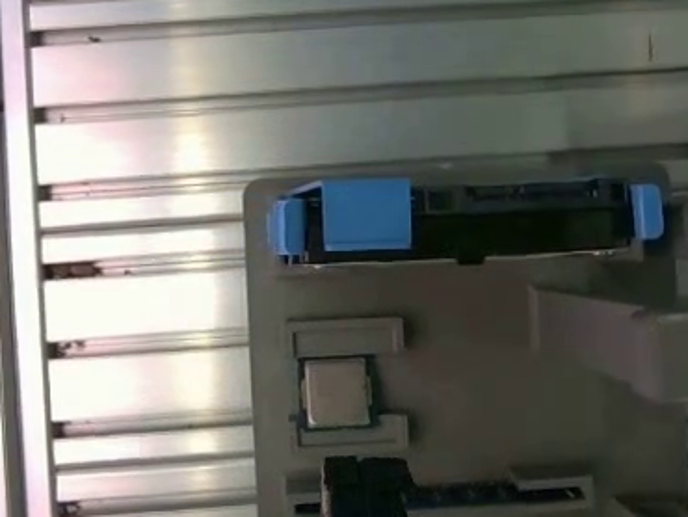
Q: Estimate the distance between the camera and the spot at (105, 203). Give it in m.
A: 0.371 m
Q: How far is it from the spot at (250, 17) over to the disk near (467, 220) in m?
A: 0.207 m
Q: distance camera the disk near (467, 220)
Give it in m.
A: 0.225 m
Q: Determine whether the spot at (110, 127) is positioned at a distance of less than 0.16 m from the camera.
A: Nope
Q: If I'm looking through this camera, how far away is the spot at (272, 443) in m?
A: 0.370 m
